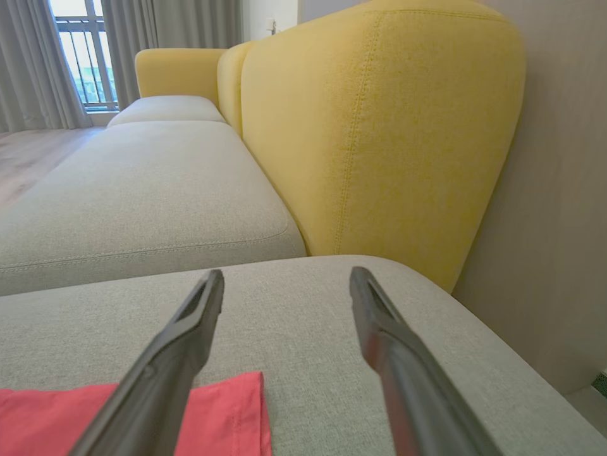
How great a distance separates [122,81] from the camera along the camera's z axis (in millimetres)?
2945

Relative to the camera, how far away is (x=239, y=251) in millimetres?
500

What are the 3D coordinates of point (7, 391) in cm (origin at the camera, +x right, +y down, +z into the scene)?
(-20.1, 11.0, 18.3)

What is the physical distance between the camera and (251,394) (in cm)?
19.6

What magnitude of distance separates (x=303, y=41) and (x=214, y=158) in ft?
1.171

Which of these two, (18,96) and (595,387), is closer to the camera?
(595,387)

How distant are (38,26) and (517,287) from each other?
382.9 centimetres

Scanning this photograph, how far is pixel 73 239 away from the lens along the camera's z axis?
446 millimetres

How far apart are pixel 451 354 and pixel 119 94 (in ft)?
11.832

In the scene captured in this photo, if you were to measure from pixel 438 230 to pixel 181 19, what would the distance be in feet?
10.876

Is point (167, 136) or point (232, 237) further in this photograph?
point (167, 136)

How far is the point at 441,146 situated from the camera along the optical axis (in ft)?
1.559

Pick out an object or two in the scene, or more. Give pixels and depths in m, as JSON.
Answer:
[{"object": "wall", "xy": [604, 189], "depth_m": 0.429}, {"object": "yellow sofa backrest", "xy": [383, 126], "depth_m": 0.443}]

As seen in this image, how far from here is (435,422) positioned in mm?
60

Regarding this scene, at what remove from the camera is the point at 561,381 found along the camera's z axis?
589 millimetres

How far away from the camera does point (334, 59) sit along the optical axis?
1.540ft

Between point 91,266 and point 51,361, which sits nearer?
point 51,361

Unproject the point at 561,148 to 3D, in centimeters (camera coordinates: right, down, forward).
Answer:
(37.2, -11.4, 47.2)
